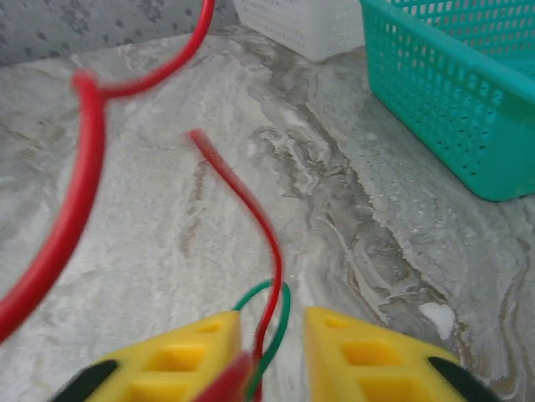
how far to the white basket @ (320,29) from the fingertips

373 mm

Is the teal basket @ (452,63) left or right of the robot hand?

Right

How far to go forward till I'm level with the teal basket @ (452,63)?

158 mm

Estimate the vertical offset, in the end effector's frame, from the end-effector axis to the teal basket @ (452,63).

Up 63 mm

